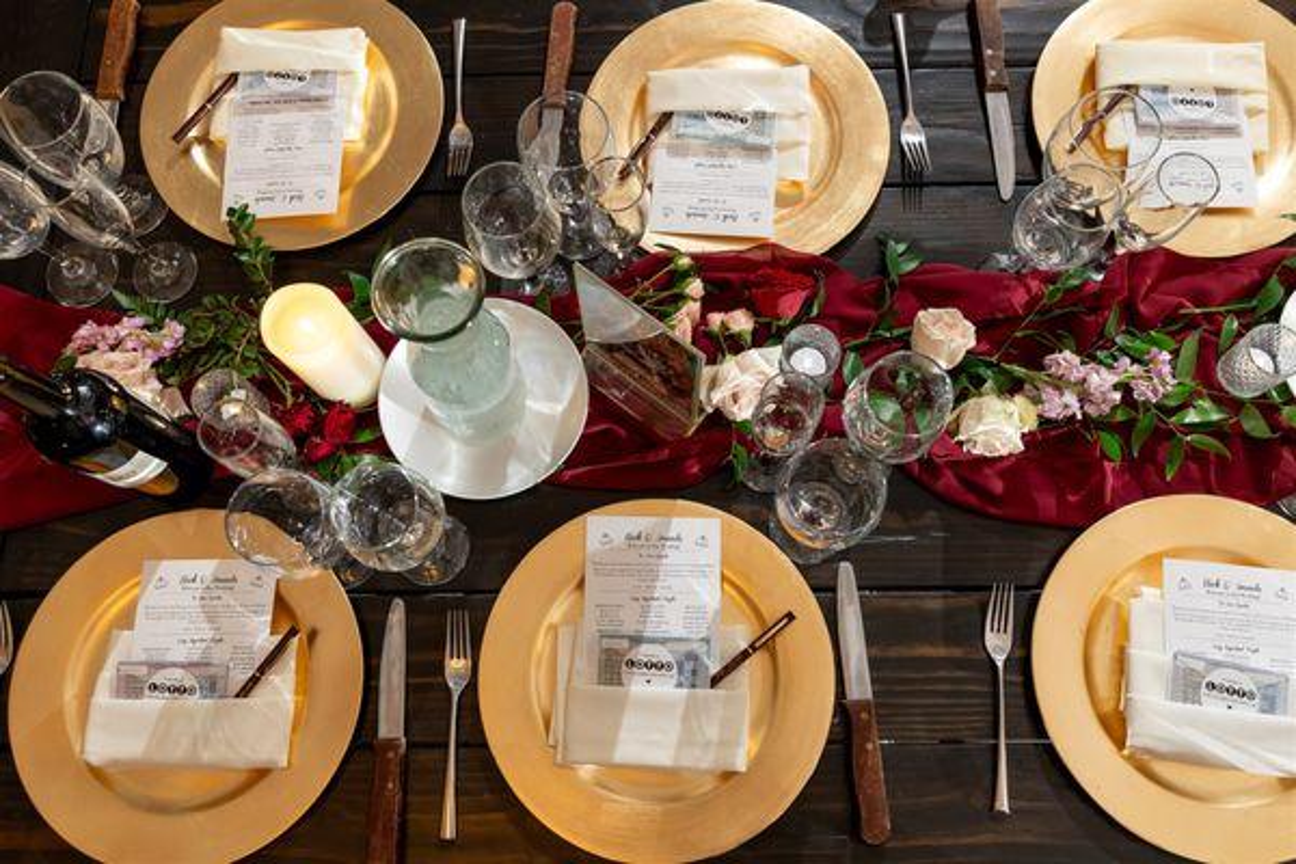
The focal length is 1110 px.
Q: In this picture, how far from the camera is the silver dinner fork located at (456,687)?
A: 91.0 cm.
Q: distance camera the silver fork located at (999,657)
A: 91.1 cm.
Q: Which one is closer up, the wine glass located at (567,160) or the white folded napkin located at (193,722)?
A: The white folded napkin.
